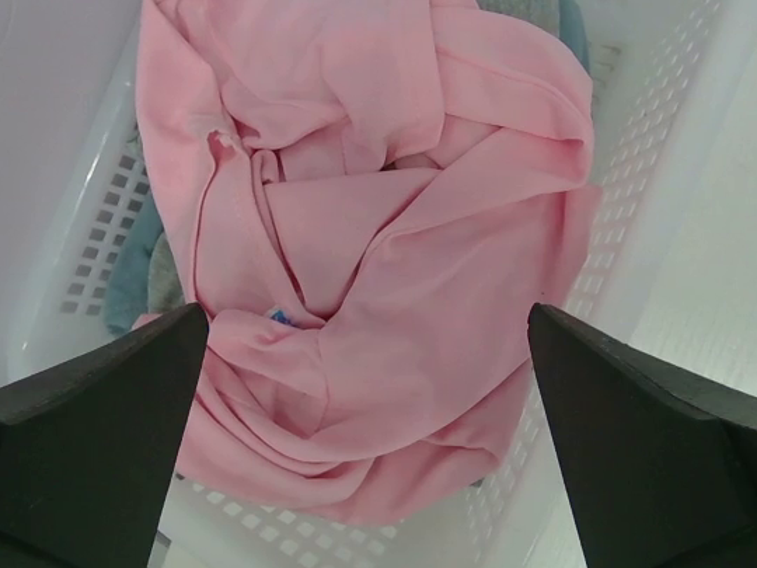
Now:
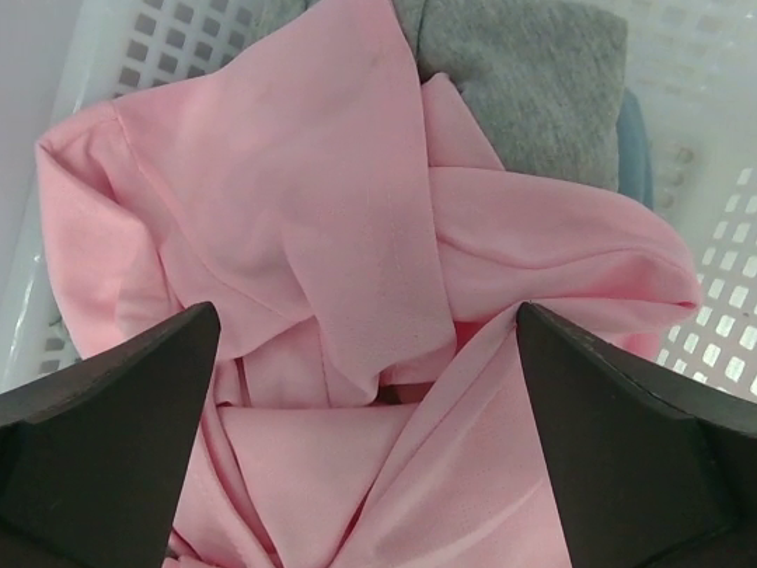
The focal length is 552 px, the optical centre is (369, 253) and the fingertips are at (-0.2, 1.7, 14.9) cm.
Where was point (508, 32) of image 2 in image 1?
out of view
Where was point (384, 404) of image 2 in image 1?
[389, 169]
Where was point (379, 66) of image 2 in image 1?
out of view
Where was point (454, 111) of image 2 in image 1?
out of view
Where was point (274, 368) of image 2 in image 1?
[304, 157]
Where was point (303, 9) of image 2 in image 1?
out of view
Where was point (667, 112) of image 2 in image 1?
[600, 18]
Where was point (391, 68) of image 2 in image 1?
out of view
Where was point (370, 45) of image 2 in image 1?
out of view
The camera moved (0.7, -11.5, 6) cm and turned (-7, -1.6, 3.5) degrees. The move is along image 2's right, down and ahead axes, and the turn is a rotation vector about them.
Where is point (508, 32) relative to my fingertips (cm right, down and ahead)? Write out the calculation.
In image 1: out of view, so can't triangulate
Depth ≈ 17.1 cm
Right of the camera = (x − centre x) × depth ÷ focal length = (508 − 369) × 17.1 ÷ 552 = 4.3 cm
Down from the camera = (y − centre y) × depth ÷ focal length = (32 − 253) × 17.1 ÷ 552 = -6.8 cm
Offset = (right, down, depth) − fingertips = (4.3, -6.8, 17.1) − (-0.2, 1.7, 14.9) = (4.5, -8.5, 2.2) cm
Between the fingers? no
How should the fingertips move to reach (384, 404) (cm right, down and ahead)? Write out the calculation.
In image 1: (389, 169)
Lens distortion: small
Without the rotation = (389, 169) rotated by (7, 1.6, -3.5) degrees = (398, 97)
Shift in y = 97 − 404 = -307 px
Pixels from centre = 97 − 253 = -156 px
Depth = (focal length × move down − pixels from centre × move ahead) ÷ shift = (552 × (-11.5) − (-156) × 6) ÷ (-307) = (-6348 − (-936)) ÷ (-307) = -5412 ÷ (-307) = 17.6 cm
Right of the camera = (x − centre x) × depth ÷ focal length = (384 − 369) × 17.6 ÷ 552 = 0.5 cm
Down from the camera = (y − centre y) × depth ÷ focal length = (404 − 253) × 17.6 ÷ 552 = 4.8 cm
Offset = (right, down, depth) − fingertips = (0.5, 4.8, 17.6) − (-0.2, 1.7, 14.9) = (0.7, 3.1, 2.7) cm
Between the fingers? no
